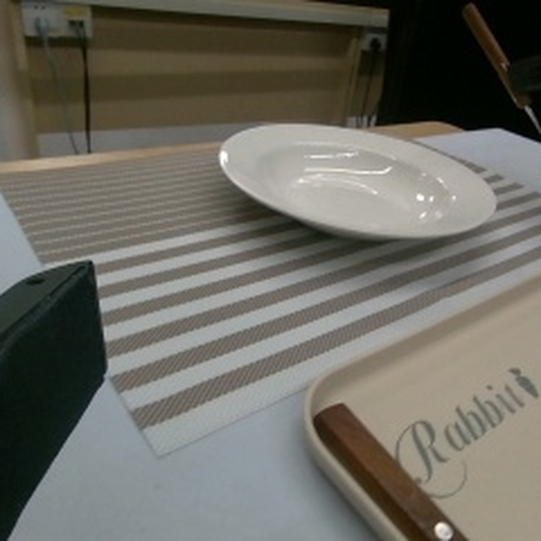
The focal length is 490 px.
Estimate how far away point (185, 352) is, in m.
0.237
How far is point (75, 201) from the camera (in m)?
0.353
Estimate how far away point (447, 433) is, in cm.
21.2
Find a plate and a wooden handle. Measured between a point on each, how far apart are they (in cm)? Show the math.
Plate: at (366, 185), depth: about 43.6 cm
Wooden handle: at (375, 469), depth: about 17.8 cm
Gap in the image plane: about 15.3 cm
Depth gap = 43.6 - 17.8 = 25.8 cm
Total distance = sqrt(gap in the image plane^2 + depth gap^2) = sqrt(15.3^2 + 25.8^2) = 30.0 cm
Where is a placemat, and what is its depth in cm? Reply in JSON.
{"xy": [249, 300], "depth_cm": 27.9}
